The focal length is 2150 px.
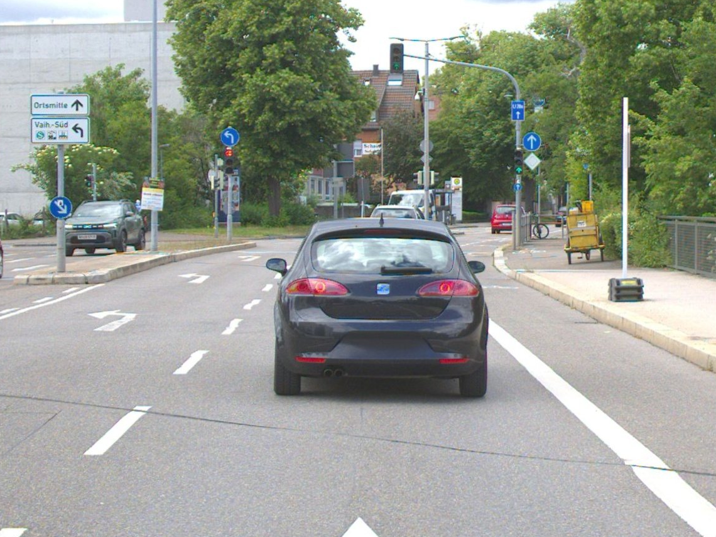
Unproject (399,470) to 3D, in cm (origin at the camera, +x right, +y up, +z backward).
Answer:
(25, -118, -1264)

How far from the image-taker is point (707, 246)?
4153 centimetres

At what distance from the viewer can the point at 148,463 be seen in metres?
12.8

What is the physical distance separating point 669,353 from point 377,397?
623 cm

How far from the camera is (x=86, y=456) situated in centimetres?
1306

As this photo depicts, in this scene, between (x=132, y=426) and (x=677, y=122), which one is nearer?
(x=132, y=426)

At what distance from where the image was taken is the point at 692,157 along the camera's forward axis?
44129 mm

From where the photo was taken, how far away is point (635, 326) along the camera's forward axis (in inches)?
1083

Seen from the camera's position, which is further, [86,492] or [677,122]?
[677,122]

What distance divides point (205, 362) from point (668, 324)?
705 centimetres

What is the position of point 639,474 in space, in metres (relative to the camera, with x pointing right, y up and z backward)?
(1.64, -1.19, -12.50)

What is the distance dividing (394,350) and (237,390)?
6.24 feet

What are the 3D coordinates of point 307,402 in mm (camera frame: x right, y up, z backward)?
(-388, -1024, -16648)

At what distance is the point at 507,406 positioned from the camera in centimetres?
1672

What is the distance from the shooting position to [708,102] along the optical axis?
4469 centimetres

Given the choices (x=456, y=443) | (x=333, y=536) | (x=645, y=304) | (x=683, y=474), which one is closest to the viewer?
(x=333, y=536)

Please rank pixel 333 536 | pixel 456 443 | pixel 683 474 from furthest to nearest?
pixel 456 443 → pixel 683 474 → pixel 333 536

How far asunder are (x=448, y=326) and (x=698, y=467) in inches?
148

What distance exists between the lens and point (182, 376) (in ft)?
61.2

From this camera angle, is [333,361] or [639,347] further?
[639,347]

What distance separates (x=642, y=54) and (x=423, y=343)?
33329 mm

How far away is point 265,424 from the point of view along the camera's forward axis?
15097 millimetres

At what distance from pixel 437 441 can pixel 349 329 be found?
2.41 metres
